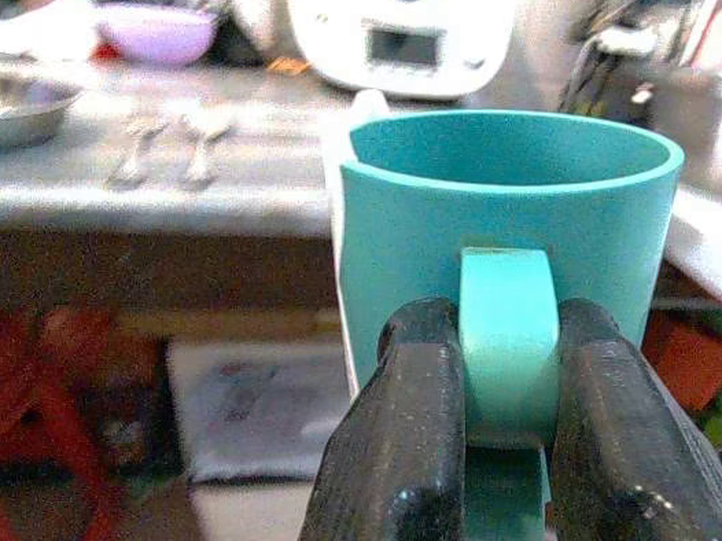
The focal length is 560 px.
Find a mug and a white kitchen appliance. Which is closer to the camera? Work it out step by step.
Mug: pixel (503, 213), depth ≈ 9.3 cm
White kitchen appliance: pixel (400, 32), depth ≈ 72.1 cm
Depths: 9.3 < 72.1
Closer: mug
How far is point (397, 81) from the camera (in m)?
0.708
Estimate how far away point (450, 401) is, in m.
0.066
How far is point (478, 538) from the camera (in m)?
0.092
